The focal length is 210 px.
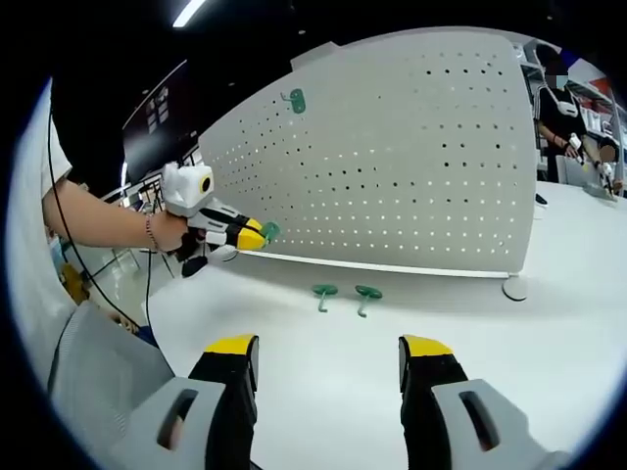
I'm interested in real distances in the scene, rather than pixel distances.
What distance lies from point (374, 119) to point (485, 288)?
0.985ft

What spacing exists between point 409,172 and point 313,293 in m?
0.247

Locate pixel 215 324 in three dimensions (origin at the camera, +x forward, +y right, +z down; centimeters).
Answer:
(31.4, -19.8, 15.1)

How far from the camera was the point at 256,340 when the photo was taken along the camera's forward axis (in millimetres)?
100

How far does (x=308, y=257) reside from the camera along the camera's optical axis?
447 millimetres

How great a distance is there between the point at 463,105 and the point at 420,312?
0.284m

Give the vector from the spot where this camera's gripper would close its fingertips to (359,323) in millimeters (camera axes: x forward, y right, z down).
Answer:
(137, 35, 58)

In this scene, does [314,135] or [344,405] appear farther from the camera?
[314,135]

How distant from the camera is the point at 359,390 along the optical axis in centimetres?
17.5

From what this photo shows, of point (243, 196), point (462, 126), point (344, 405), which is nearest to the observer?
point (344, 405)

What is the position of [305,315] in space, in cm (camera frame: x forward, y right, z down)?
(30.2, -3.0, 11.5)

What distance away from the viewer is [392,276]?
0.340 m

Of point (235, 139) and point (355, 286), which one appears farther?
point (235, 139)

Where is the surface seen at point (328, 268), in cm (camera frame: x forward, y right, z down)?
(41.1, 0.7, 5.6)

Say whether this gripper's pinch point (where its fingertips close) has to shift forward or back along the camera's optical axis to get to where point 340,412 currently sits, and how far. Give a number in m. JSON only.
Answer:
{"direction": "forward", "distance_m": 0.026}

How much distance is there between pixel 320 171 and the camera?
0.332m

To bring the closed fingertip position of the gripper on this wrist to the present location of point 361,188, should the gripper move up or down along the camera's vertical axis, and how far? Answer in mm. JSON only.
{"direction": "up", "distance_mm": 136}

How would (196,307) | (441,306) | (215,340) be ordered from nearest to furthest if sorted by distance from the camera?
(441,306), (215,340), (196,307)

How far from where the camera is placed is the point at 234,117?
363 mm

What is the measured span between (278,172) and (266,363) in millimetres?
327

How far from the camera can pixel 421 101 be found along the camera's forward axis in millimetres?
202

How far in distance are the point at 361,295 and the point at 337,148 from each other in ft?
0.764

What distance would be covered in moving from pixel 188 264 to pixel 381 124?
63.4 cm

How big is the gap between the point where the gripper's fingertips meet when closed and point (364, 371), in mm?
118

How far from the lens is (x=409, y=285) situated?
308 millimetres

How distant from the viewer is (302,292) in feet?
1.181

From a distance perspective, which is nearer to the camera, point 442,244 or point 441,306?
point 441,306
